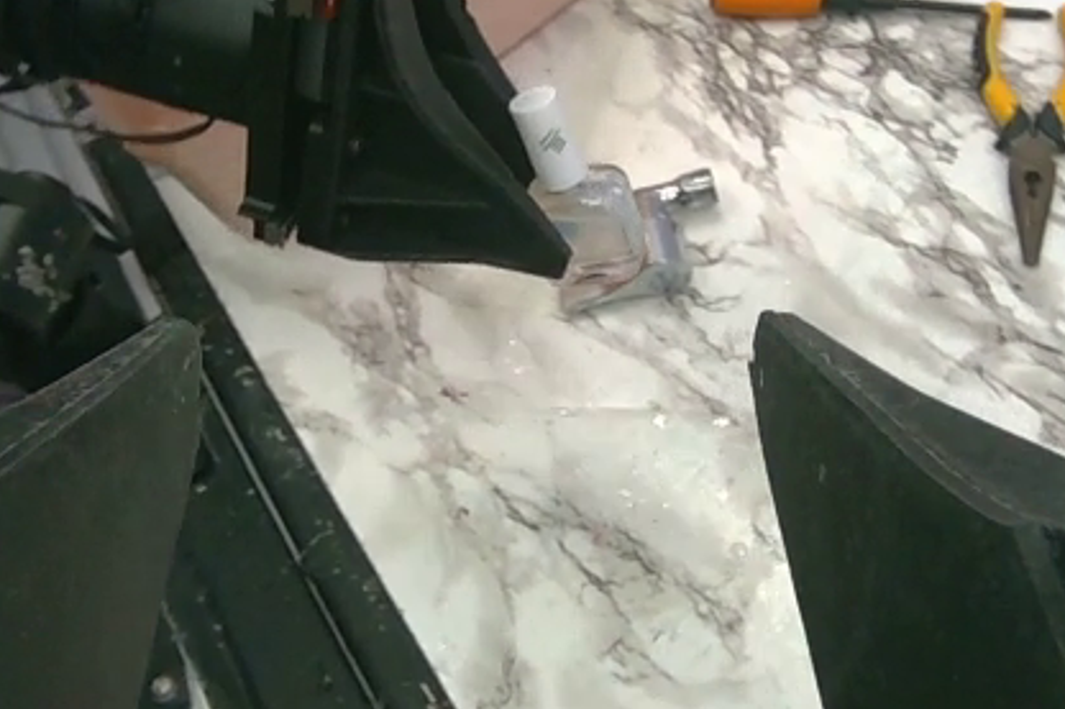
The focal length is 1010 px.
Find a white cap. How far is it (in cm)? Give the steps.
Location: (556, 157)
Edge pixels: (527, 90), (570, 188)
Span in the image = sqrt((570 - 527)**2 + (188 - 90)**2) = 107 px
Real span ~ 3.4 cm
Distance = focal length * real span / span in the image = 1010 * 3.4 / 107 = 32.1 cm
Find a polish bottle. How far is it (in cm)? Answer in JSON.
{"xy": [587, 200], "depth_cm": 32.7}
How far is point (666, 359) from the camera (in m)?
0.490
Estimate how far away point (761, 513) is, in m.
0.437
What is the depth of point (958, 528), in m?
0.081
